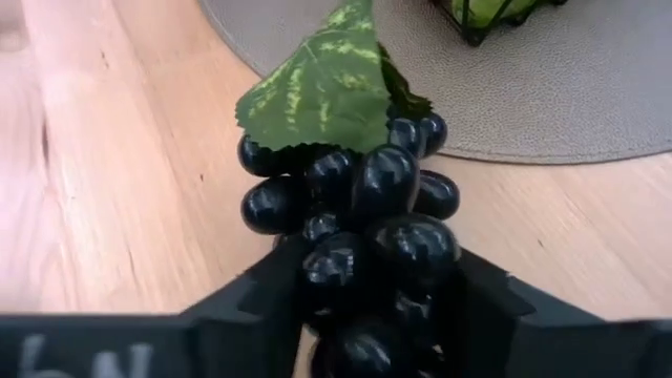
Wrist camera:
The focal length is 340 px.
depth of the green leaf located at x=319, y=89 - 9.6cm.
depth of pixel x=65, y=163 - 15.6cm.
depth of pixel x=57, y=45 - 18.5cm.
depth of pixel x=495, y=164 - 14.2cm.
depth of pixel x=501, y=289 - 6.9cm.
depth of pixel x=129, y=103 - 16.7cm.
